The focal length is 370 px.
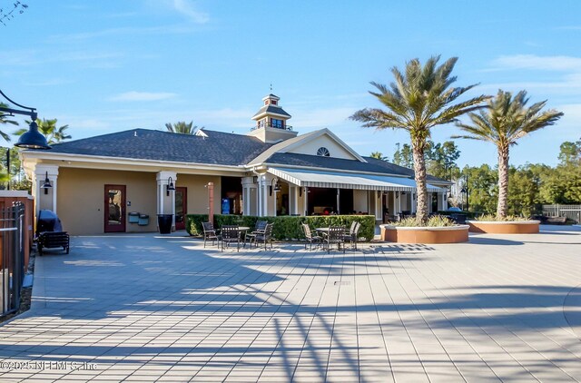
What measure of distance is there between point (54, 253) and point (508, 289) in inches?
530

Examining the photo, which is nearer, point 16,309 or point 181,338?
point 181,338

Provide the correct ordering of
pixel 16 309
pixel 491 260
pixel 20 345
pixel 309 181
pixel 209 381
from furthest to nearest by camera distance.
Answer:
pixel 309 181 → pixel 491 260 → pixel 16 309 → pixel 20 345 → pixel 209 381

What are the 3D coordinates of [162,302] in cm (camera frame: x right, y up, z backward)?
(-230, -199, -668)

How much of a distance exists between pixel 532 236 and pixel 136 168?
21159 mm

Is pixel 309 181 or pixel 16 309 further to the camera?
pixel 309 181

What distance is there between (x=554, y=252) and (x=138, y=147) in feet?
66.5

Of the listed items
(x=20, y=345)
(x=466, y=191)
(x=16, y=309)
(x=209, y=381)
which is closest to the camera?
(x=209, y=381)

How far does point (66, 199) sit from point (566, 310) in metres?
21.4

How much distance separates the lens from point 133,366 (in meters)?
4.05

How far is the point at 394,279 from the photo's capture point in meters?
8.70

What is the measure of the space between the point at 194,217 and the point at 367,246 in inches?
339

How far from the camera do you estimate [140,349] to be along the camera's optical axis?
4.50 meters

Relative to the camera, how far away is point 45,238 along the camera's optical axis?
12133 millimetres

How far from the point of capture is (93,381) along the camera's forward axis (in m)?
3.69

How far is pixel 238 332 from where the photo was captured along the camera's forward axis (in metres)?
5.11

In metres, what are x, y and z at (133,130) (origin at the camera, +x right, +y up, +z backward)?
(-10.16, 3.98, -24.16)

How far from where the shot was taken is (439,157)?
190 ft

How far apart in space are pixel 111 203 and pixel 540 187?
142 feet

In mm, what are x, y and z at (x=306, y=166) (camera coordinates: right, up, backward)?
(983, 1545, -23047)

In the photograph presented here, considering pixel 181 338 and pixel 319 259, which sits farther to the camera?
pixel 319 259

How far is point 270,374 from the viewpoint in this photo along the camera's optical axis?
3.83m

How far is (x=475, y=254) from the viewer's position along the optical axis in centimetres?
1258
